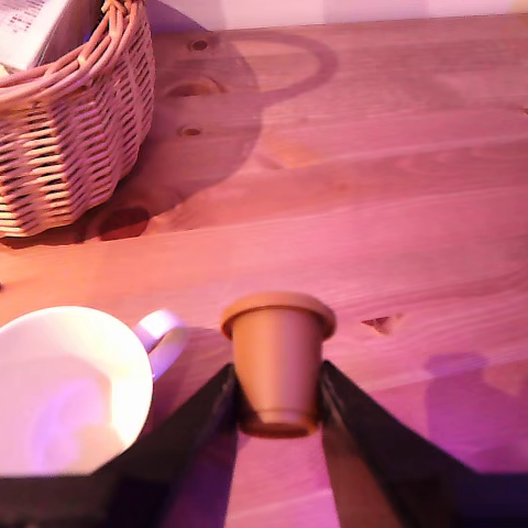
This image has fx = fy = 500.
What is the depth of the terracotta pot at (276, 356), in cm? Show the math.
Real size ≈ 3.3 cm
Opposite edges: (278, 292), (278, 437)
Size in the image = 437 - 292 = 145 px
Depth = focal length · real size / size in the image = 500 · 3.3 / 145 = 11.4 cm
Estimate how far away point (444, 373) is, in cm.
31.8
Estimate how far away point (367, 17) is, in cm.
53.0
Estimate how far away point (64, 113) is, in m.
0.267
